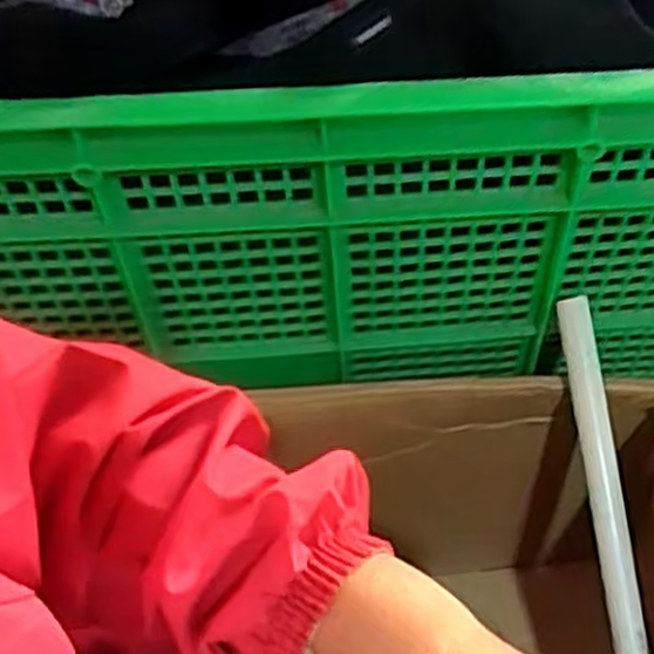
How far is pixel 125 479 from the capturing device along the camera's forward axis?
1.135 feet

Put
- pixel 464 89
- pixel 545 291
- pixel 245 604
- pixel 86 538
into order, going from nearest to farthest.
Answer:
1. pixel 245 604
2. pixel 86 538
3. pixel 464 89
4. pixel 545 291

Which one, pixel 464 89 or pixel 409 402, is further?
pixel 409 402

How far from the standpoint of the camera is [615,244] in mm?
628

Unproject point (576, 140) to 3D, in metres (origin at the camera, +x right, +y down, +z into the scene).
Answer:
(0.147, -0.108, 0.529)

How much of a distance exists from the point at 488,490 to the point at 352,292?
251 mm

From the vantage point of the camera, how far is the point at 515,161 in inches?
22.16

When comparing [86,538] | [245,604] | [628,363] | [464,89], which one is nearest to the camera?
[245,604]

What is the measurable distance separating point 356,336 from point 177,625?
0.398m

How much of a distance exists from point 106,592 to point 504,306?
40.2cm

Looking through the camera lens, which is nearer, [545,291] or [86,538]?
[86,538]

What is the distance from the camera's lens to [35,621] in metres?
0.266

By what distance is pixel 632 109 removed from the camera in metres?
0.517

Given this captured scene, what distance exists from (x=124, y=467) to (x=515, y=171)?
0.334 m

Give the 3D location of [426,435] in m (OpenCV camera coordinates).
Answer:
(0.082, 0.091, 0.721)

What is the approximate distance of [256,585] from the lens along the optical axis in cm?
31.1

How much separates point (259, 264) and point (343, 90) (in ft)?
0.523

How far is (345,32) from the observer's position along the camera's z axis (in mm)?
527

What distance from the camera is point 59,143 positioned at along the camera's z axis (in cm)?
53.4

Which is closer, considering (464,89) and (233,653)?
(233,653)

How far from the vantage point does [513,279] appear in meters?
0.654

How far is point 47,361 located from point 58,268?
0.289 meters

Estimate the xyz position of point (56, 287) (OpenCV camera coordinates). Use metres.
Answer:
(-0.187, -0.024, 0.641)
